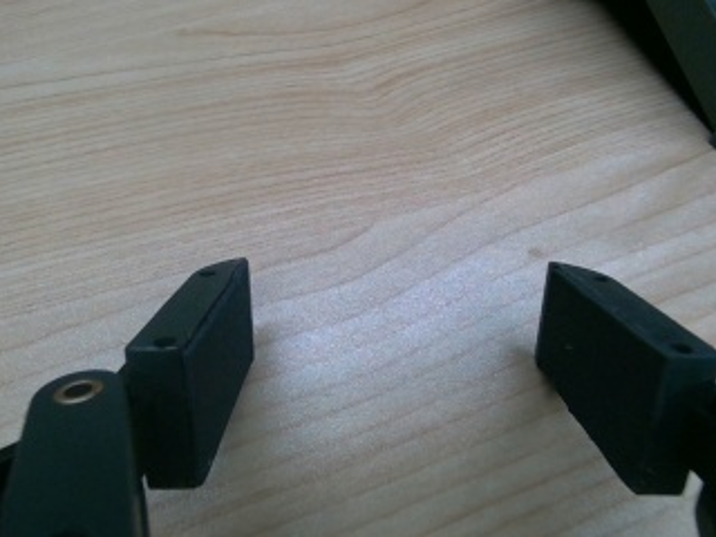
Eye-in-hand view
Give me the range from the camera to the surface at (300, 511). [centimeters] 9.2 cm.
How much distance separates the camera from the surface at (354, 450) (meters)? 0.098 m.
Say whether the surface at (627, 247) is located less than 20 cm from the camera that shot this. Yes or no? Yes.
